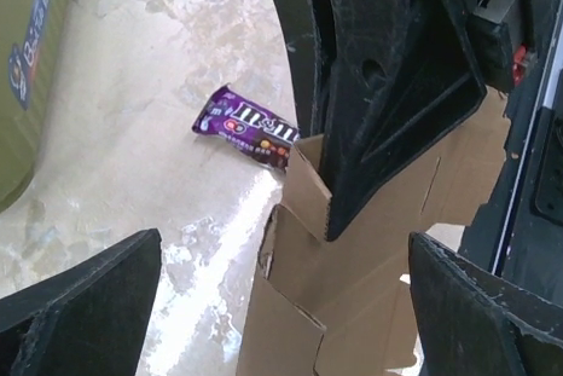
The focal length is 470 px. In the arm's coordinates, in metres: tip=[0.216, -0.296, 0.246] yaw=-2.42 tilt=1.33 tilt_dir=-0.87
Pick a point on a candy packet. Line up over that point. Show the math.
Candy packet: at (245, 126)
Spot straight below the gripper: (280, 251)
Offset right in the picture ~ -0.022 m
Offset up in the picture ~ 0.174 m
Picture right, in the arm's axes = (cos(yaw), sin(yaw)) = (cos(-2.42), sin(-2.42)) = (-0.751, -0.661)
Picture up, in the arm's axes = (-sin(yaw), cos(yaw)) = (0.661, -0.751)
Move = offset right * picture right + offset up * picture up = -0.022 * (-0.751, -0.661) + 0.174 * (0.661, -0.751) = (0.132, -0.116) m
Target = tip + move = (0.216, -0.296) + (0.132, -0.116) = (0.348, -0.412) m
Distance to move = sqrt(0.132**2 + (-0.116)**2) = 0.176 m
Lined up before moving (within 0.02 m)? 0.176 >= 0.02, so no
